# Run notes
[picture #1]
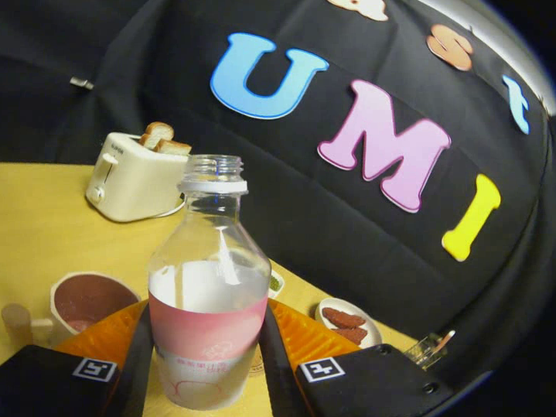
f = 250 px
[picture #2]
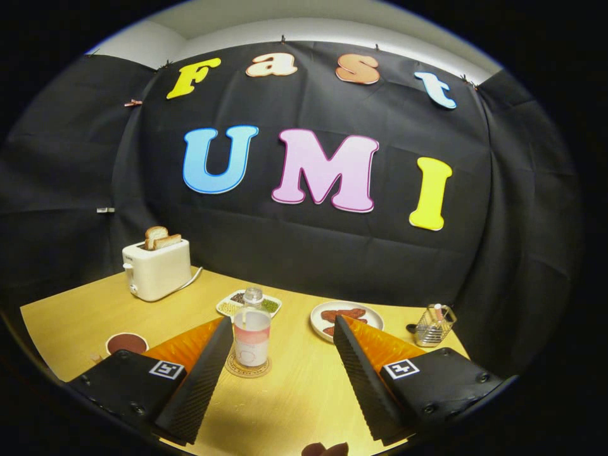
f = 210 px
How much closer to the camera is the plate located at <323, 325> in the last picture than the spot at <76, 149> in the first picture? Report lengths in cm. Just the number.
25.3

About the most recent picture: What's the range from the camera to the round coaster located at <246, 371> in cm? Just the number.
26.1

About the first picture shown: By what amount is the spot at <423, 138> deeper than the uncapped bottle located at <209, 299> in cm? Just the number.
52.5

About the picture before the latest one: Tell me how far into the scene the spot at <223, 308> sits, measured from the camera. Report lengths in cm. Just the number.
9.5

